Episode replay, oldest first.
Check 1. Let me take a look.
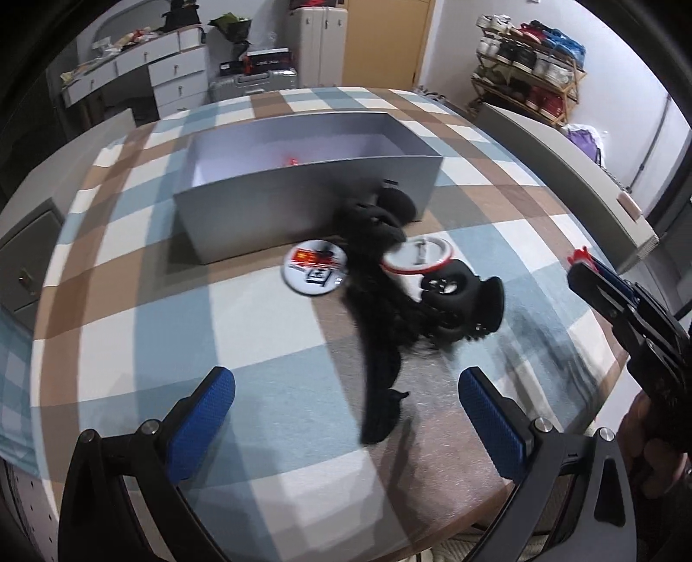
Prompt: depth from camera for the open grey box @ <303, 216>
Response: Approx. 17.0 cm.

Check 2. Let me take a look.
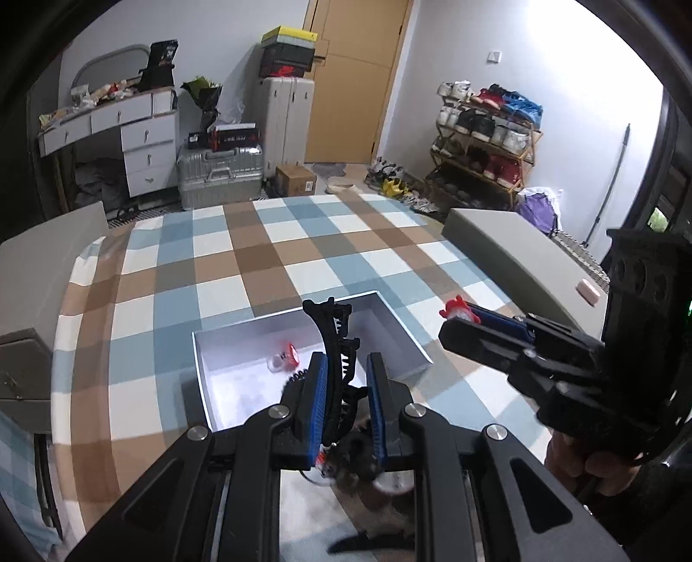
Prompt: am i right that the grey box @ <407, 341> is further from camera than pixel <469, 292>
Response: No.

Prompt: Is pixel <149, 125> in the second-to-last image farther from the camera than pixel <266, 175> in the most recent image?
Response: No.

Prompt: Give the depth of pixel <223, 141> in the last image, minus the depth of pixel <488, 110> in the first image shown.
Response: 67.1 cm.

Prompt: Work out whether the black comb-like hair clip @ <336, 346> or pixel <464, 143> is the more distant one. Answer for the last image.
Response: Pixel <464, 143>.

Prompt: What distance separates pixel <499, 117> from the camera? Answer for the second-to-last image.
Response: Approx. 37.8 cm.

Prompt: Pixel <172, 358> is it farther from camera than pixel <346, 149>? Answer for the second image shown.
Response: No.

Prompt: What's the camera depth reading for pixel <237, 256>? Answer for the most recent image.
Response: Approx. 36.8 cm.

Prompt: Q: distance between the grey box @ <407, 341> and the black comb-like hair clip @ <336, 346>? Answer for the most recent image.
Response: Approx. 12.3 cm.

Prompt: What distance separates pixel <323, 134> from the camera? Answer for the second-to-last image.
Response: Approx. 21.0 cm.

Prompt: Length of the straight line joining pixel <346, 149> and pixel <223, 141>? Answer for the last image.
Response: Approx. 133.6 cm.

